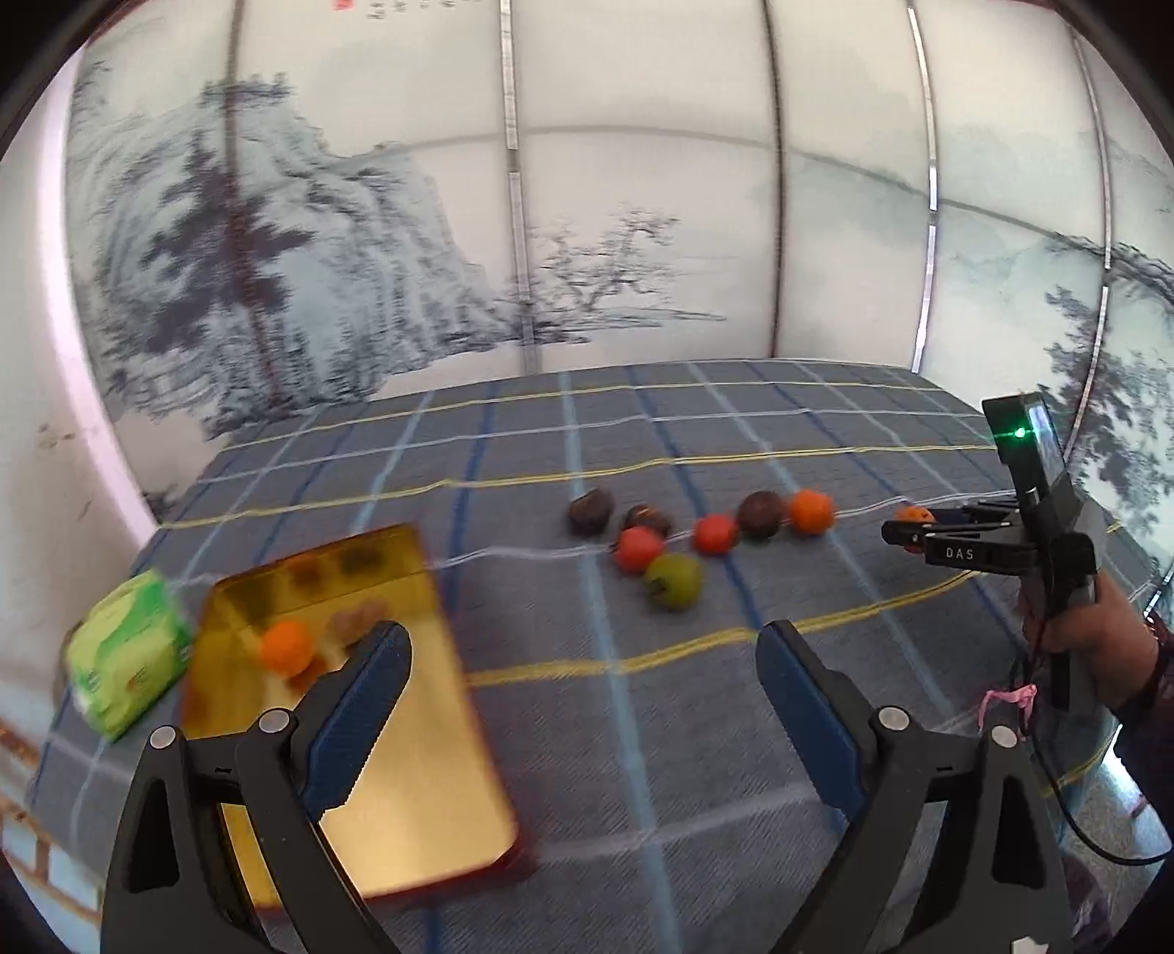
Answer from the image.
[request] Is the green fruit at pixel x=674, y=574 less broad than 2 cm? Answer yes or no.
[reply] No.
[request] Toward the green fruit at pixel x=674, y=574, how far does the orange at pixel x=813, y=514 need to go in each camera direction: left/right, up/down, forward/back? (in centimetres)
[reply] left: 12; down: 3; back: 5
